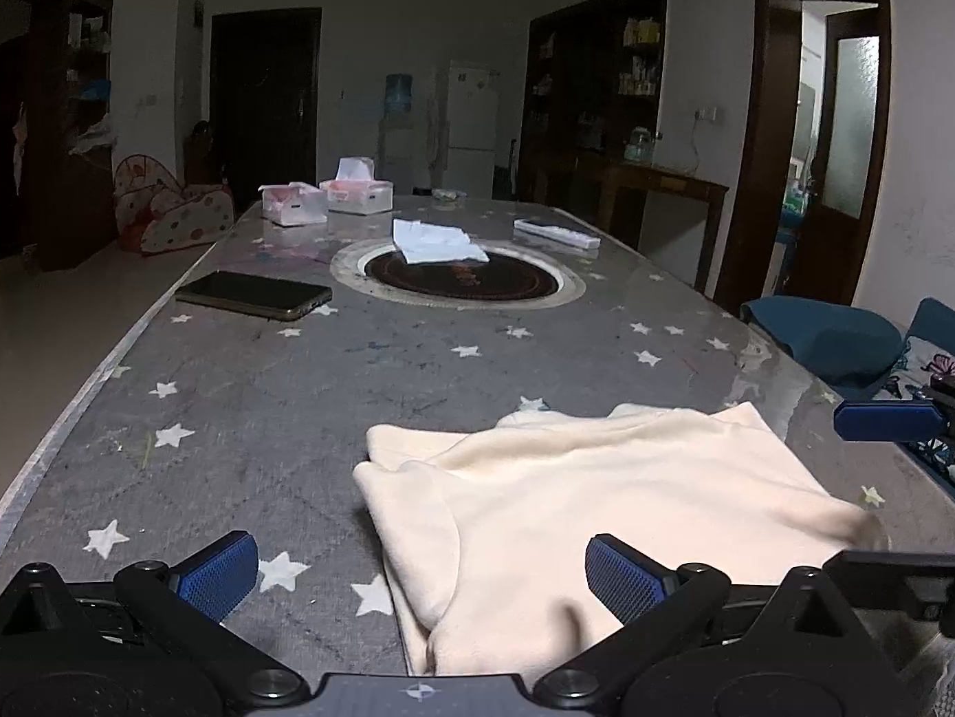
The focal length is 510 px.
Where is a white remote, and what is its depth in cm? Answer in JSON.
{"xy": [555, 233], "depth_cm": 80.9}
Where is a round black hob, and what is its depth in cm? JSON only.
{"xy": [461, 274], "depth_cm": 61.3}
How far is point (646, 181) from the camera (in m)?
2.09
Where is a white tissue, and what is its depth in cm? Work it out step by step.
Location: (437, 247)
Endpoints: (392, 241), (472, 241)
Size in the image = 472 - 392 = 80 px
True size ≈ 11.9 cm
Distance from the camera = focal length · true size / size in the image = 510 · 11.9 / 80 = 75.9 cm
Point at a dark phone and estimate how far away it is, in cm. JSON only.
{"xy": [253, 295], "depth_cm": 48.1}
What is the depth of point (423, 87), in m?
4.20
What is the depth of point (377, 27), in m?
3.81
